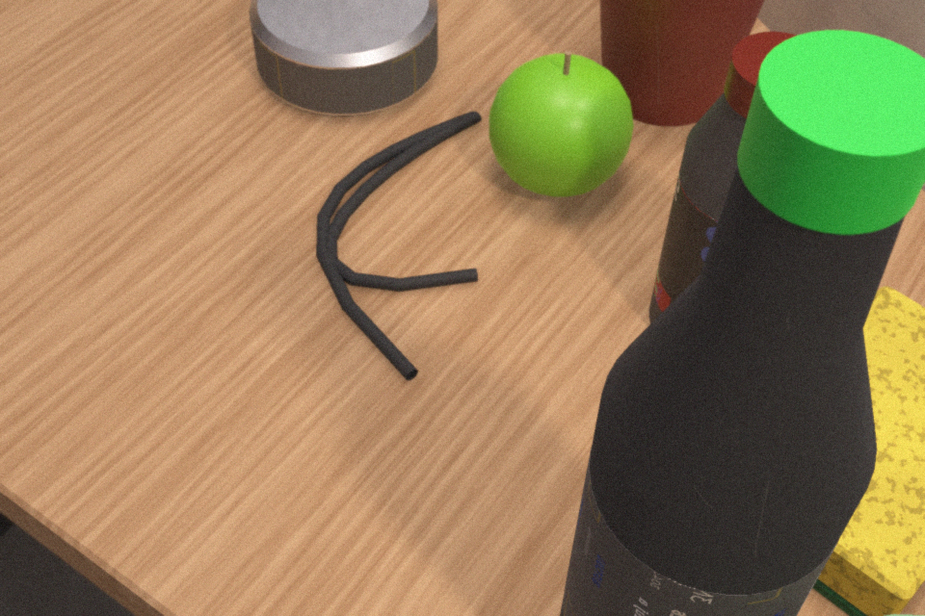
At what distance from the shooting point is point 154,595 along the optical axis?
1.217 ft

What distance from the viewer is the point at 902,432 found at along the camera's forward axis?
1.247ft

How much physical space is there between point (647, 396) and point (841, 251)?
5.9cm

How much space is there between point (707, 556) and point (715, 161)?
0.164 metres

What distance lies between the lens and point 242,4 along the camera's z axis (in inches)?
22.46

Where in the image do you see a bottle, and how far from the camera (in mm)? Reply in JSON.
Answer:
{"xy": [759, 355], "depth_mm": 209}

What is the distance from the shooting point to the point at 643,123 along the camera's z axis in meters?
0.519

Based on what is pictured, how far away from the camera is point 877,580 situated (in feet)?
1.142

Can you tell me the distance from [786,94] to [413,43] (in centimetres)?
34.2

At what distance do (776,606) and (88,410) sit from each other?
0.261 meters

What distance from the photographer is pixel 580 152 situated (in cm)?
45.1

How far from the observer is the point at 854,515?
360 mm

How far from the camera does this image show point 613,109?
454 mm

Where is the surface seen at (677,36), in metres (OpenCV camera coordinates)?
(0.088, -0.111, 0.470)

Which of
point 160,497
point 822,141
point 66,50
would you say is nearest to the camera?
point 822,141

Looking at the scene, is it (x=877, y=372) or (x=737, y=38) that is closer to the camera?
(x=877, y=372)

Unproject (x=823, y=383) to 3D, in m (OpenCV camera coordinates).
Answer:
(0.067, 0.014, 0.213)

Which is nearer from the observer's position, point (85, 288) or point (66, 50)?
point (85, 288)
